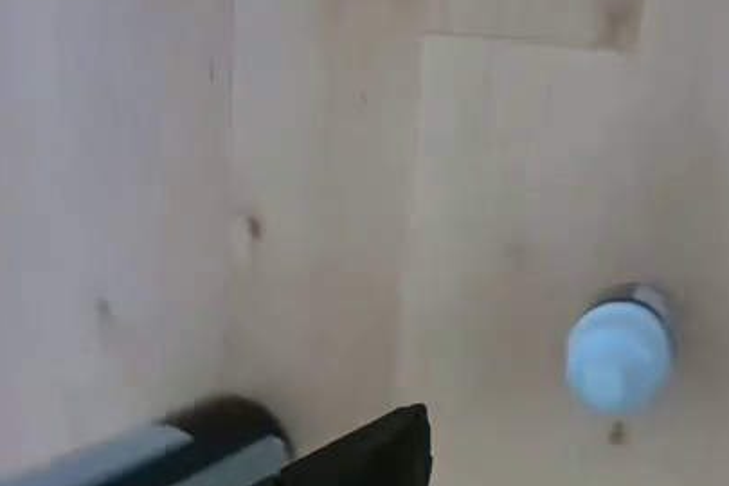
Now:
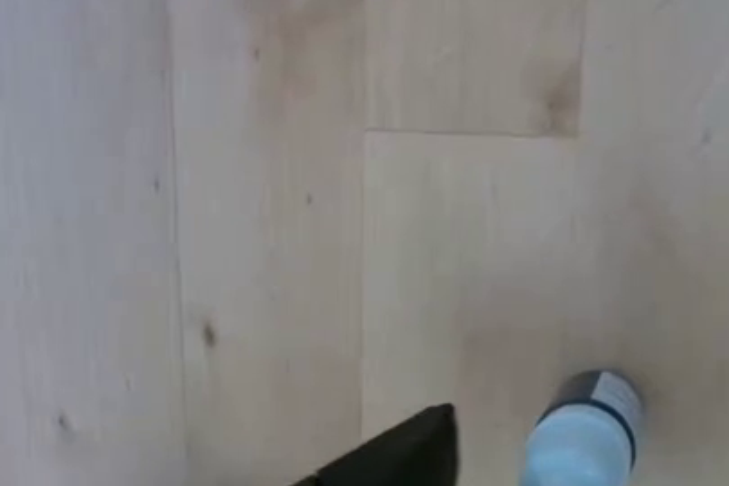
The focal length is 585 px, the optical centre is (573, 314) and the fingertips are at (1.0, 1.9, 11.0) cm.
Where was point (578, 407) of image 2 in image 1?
[621, 305]
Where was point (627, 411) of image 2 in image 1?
[662, 319]
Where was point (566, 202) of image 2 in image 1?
[616, 117]
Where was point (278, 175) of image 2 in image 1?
[335, 74]
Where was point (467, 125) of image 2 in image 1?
[526, 33]
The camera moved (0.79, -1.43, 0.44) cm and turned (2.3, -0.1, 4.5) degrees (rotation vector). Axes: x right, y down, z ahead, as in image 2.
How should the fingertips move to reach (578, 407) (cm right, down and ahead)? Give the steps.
In image 1: (621, 305)
Lens distortion: small
Corrected for the turn = (621, 305) rotated by (-2.3, 0.1, -4.5) degrees = (622, 325)
Parallax in y = 325 - 407 = -82 px
Pixels from centre = 325 - 314 = 11 px
Depth = (focal length · move down - pixels from centre · move ahead) / parallax = (585 · (-1.43) - 11 · 0.44) / (-82) = (-836.55 - 4.84) / (-82) = -841.39 / (-82) = 10.3 cm
Right of the camera = (x - centre x) · depth / focal length = (578 - 573) · 10.3 / 585 = 0.1 cm
Down from the camera = (y - centre y) · depth / focal length = (407 - 314) · 10.3 / 585 = 1.6 cm
From the fingertips = (right, down, depth) - fingertips = (0.1, 1.6, 10.3) - (1.0, 1.9, 11.0) = (-0.9, -0.3, -0.7) cm
Between the fingers? yes
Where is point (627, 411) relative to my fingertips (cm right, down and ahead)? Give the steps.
In image 1: (662, 319)
Lens distortion: small
Corrected for the turn = (662, 319) rotated by (-2.3, 0.1, -4.5) degrees = (664, 335)
Parallax in y = 335 - 411 = -76 px
Pixels from centre = 335 - 314 = 21 px
Depth = (focal length · move down - pixels from centre · move ahead) / parallax = (585 · (-1.43) - 21 · 0.44) / (-76) = (-836.55 - 9.24) / (-76) = -845.79 / (-76) = 11.1 cm
Right of the camera = (x - centre x) · depth / focal length = (627 - 573) · 11.1 / 585 = 1.0 cm
Down from the camera = (y - centre y) · depth / focal length = (411 - 314) · 11.1 / 585 = 1.8 cm
From the fingertips = (right, down, depth) - fingertips = (1.0, 1.8, 11.1) - (1.0, 1.9, 11.0) = (0.0, -0.1, 0.1) cm
Between the fingers? yes
